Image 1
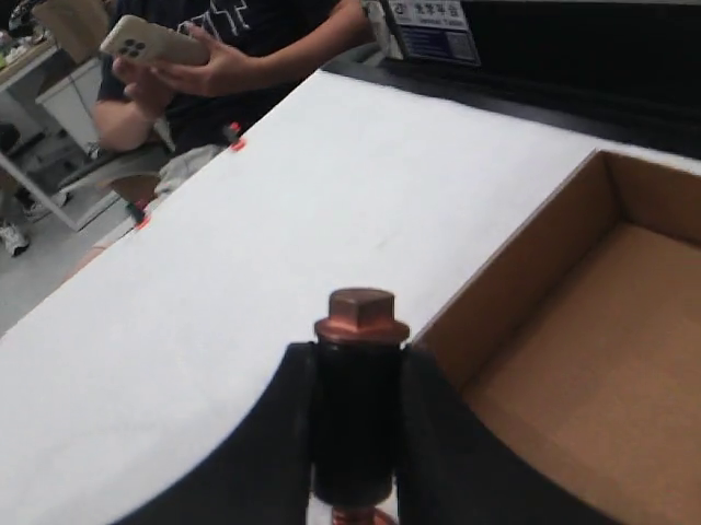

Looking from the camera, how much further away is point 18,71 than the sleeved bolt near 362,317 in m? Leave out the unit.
1.866

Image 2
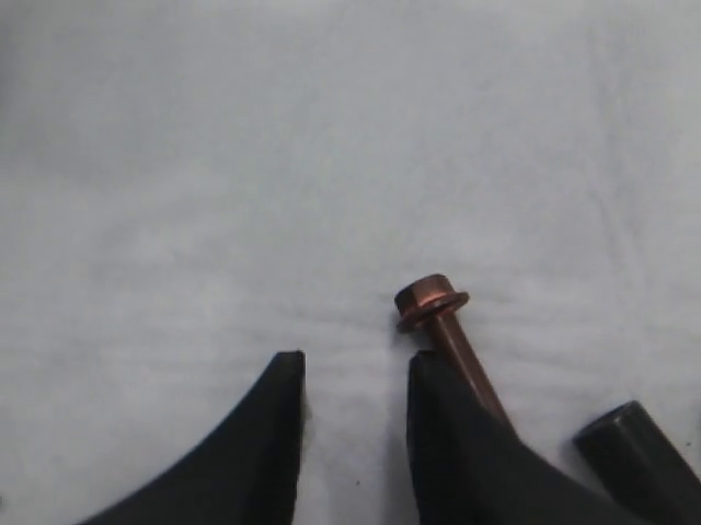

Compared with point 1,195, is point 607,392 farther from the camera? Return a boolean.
false

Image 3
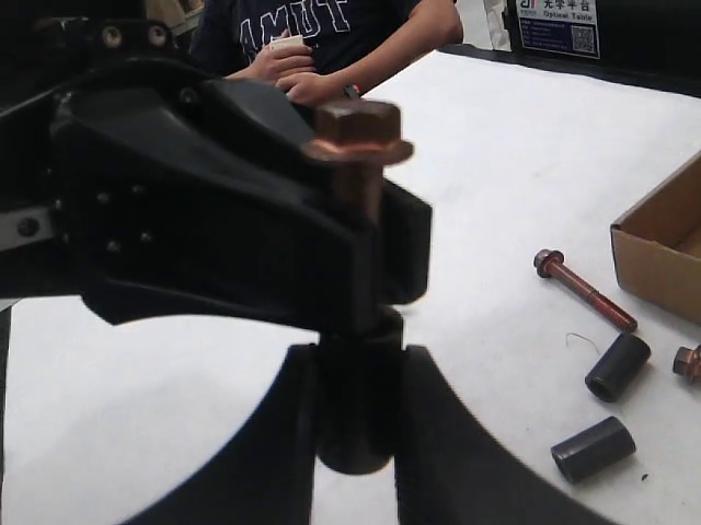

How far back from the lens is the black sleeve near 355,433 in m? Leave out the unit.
0.108

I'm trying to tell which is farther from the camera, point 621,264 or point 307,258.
point 621,264

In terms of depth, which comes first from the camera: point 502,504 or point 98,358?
point 502,504

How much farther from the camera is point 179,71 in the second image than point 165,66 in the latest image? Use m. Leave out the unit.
0.052

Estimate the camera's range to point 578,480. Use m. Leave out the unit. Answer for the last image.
0.243

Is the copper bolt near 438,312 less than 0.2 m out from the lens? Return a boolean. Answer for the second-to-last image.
true

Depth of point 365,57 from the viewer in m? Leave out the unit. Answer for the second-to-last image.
0.175

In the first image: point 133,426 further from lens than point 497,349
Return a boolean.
true

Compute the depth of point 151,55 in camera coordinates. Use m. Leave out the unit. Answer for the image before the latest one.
0.187

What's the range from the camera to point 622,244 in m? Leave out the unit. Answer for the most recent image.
0.298

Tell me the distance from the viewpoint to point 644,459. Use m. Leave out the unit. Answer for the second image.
0.110

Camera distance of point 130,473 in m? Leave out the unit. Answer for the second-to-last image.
0.137

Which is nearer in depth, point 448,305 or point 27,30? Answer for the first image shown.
point 448,305

